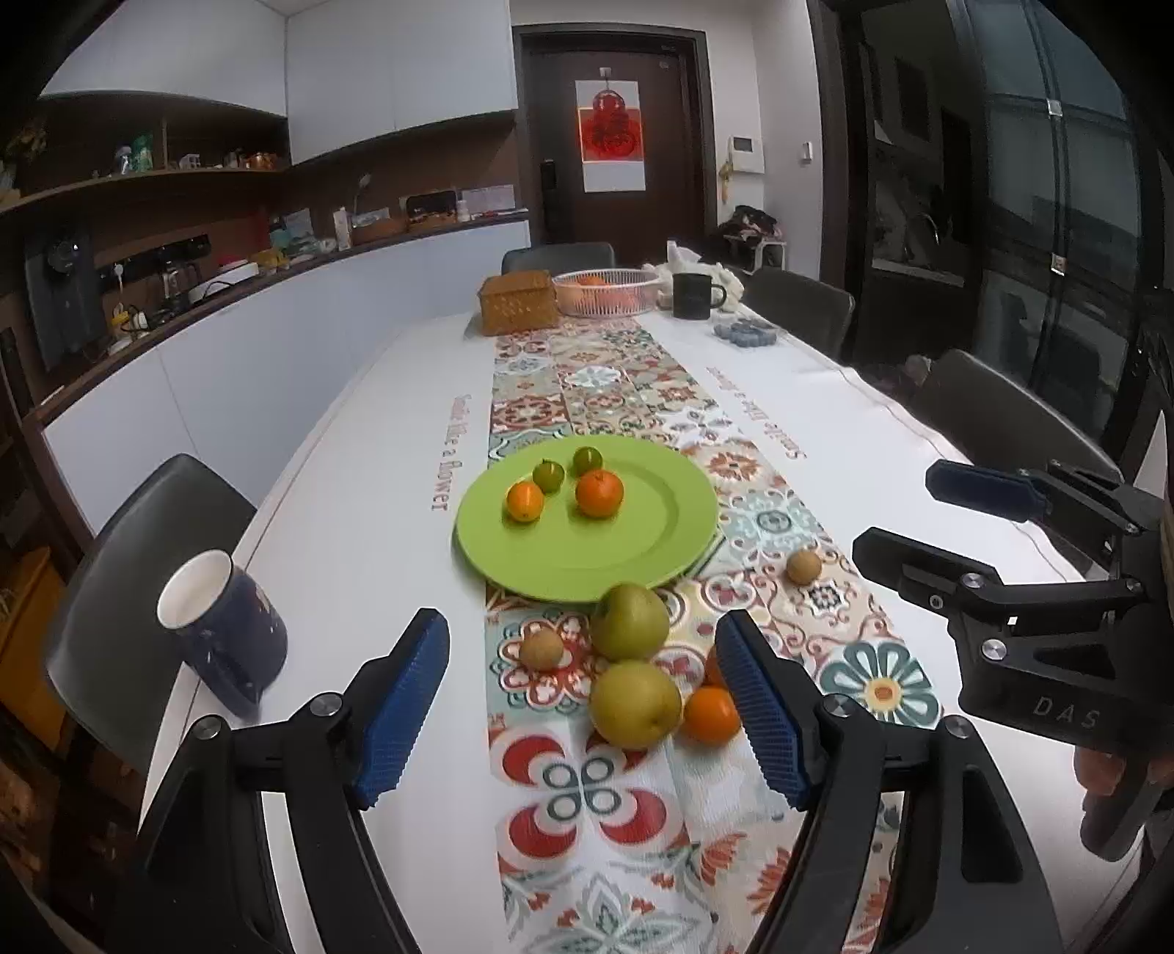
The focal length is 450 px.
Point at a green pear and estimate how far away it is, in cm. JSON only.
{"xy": [630, 621], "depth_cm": 25.2}
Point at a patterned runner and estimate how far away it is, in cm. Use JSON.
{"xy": [587, 821], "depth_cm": 19.4}
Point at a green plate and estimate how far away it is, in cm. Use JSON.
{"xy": [660, 543], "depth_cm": 34.7}
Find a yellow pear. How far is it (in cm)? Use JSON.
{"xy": [634, 702], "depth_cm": 20.9}
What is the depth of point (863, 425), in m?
0.502
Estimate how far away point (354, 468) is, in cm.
50.2
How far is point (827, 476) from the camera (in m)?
0.420
